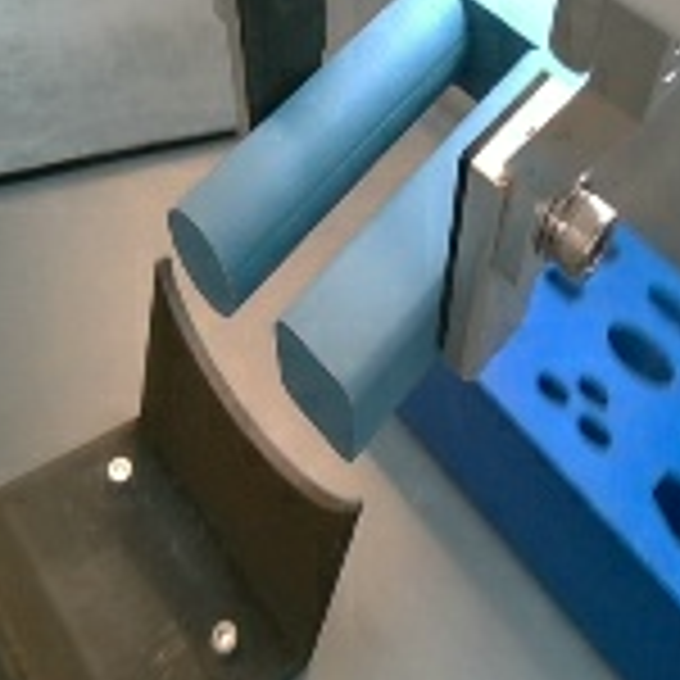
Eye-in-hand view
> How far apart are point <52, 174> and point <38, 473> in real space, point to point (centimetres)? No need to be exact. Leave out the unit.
19
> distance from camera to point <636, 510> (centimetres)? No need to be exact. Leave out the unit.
33
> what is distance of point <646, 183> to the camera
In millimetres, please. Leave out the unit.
575
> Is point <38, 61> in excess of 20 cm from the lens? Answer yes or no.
Yes.
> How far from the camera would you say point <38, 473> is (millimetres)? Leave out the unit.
301
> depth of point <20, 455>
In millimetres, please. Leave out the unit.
313
